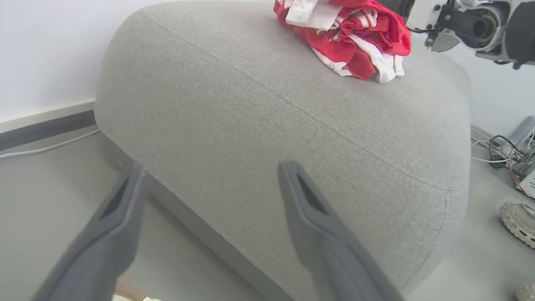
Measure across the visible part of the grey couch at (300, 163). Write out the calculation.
Real span ≈ 51.2 cm
Edge pixels: (96, 105), (464, 210)
Span in pixels = √((464 − 96)² + (210 − 105)²) = 383 px
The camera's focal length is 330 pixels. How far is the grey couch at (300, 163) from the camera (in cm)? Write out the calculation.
Distance from the camera = focal length × real span ÷ span in pixels = 330 × 51.2 ÷ 383 = 44.1 cm
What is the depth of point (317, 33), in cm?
44.5
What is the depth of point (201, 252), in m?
0.571
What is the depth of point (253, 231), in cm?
41.6
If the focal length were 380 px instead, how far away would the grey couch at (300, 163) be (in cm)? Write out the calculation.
Distance from the camera = focal length × real span ÷ span in pixels = 380 × 51.2 ÷ 383 = 50.8 cm
